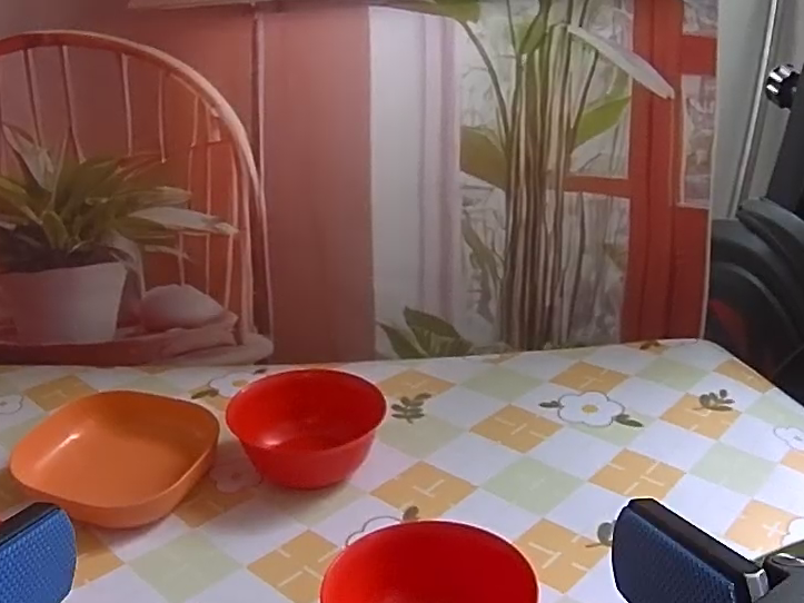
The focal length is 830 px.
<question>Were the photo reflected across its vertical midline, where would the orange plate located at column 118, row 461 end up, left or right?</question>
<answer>right</answer>
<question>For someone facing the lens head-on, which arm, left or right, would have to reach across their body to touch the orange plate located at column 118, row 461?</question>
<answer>left</answer>
